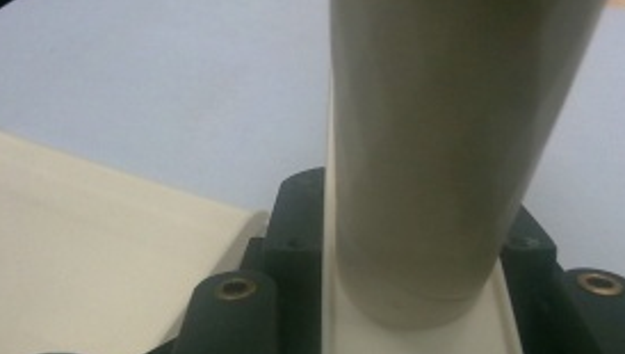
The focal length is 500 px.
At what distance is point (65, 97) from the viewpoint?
0.915ft

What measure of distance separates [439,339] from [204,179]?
164mm

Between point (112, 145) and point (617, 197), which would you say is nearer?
point (617, 197)

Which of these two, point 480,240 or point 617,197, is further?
point 617,197

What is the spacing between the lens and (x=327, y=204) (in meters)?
0.094

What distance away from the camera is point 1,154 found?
0.822 ft

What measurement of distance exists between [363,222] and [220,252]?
130 millimetres

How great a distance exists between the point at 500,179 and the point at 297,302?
0.039 metres

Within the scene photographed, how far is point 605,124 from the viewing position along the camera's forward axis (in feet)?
0.678

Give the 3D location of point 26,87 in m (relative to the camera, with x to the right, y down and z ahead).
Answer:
(-0.157, -0.048, 0.291)

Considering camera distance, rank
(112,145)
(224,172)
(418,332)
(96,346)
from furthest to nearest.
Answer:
1. (112,145)
2. (224,172)
3. (96,346)
4. (418,332)

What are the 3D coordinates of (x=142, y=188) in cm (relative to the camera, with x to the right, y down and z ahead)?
(-7.2, 0.5, 22.0)

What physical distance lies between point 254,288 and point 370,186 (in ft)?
0.082

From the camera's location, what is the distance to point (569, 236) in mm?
172

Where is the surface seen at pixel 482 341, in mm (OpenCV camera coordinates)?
(26, 25, 71)

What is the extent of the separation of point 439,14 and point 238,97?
0.720 ft

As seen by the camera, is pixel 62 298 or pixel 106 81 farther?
pixel 106 81

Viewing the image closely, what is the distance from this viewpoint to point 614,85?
0.731 ft

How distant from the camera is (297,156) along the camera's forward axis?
0.726ft

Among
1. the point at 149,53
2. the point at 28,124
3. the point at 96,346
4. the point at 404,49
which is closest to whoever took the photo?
the point at 404,49

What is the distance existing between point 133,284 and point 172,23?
18.9 centimetres

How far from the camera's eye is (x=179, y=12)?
327 millimetres

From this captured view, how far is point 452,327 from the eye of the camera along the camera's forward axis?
0.240ft
